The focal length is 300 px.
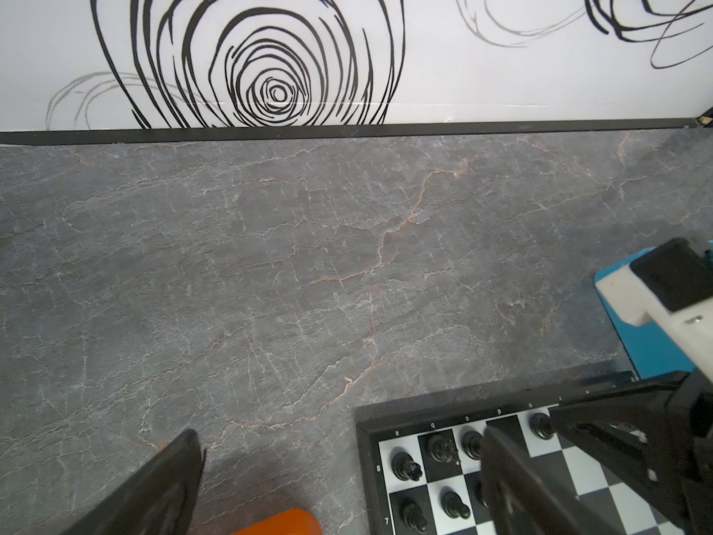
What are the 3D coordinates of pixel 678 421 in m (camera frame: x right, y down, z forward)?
(0.169, 0.075, 0.164)

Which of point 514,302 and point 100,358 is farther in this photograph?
point 514,302

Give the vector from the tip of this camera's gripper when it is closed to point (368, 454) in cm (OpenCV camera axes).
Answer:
(1.4, 8.4, 13.9)

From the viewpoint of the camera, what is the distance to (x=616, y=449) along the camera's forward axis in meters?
0.212

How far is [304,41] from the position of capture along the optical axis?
0.321 metres

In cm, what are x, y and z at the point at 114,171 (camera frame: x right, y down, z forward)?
(-24.9, -9.2, 29.7)

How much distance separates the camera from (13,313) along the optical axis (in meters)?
0.232

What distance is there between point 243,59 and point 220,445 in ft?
1.163

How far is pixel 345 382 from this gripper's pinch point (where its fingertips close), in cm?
17.7

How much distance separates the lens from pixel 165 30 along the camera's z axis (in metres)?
0.284

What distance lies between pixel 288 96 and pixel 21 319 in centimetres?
33.3

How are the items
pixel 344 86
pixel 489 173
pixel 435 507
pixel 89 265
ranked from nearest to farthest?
pixel 435 507, pixel 89 265, pixel 344 86, pixel 489 173

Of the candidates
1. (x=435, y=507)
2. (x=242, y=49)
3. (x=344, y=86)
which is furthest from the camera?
(x=344, y=86)

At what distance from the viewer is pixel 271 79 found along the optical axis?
0.345 metres

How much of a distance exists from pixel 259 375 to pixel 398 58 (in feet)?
1.185

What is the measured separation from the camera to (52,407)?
215 mm

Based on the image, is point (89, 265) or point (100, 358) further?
point (89, 265)

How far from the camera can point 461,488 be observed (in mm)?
236

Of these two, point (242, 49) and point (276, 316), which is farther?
point (242, 49)

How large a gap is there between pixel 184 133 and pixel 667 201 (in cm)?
64.8

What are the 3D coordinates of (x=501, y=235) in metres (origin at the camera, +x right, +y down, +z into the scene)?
(0.171, -0.035, 0.363)

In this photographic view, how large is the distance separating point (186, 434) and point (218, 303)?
19.9cm

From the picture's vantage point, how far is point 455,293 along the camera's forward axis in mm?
321

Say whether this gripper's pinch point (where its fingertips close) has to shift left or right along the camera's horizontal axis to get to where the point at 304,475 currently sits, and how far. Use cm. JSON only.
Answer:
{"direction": "left", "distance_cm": 3.7}

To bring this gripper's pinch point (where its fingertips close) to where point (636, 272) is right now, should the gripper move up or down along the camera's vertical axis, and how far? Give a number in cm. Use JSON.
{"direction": "up", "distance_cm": 5.0}

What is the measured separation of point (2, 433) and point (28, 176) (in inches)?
8.57

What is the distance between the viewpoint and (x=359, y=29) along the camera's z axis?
0.325 meters
